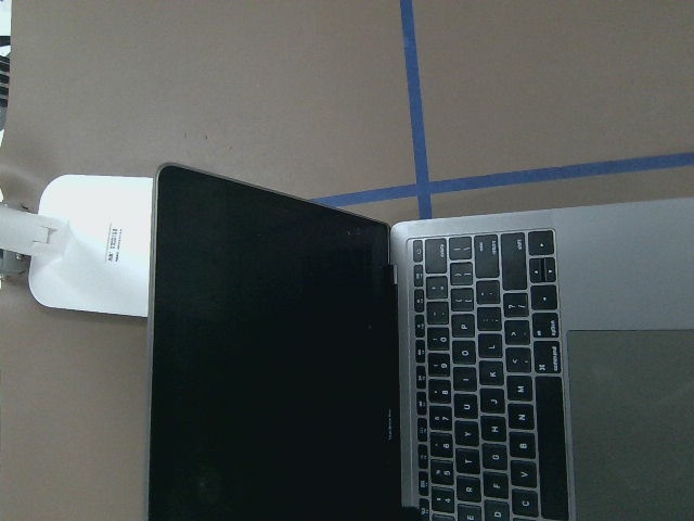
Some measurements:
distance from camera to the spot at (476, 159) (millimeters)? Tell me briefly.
Approximately 399 millimeters.

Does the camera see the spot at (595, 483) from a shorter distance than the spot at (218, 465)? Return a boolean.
False

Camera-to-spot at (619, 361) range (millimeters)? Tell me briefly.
About 354 millimeters.

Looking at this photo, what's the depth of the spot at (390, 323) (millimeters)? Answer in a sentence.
It's roughly 388 millimeters from the lens.

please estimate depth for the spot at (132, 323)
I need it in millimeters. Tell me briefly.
Around 442 millimeters.

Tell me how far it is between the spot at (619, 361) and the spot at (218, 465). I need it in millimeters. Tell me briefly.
approx 282 millimeters

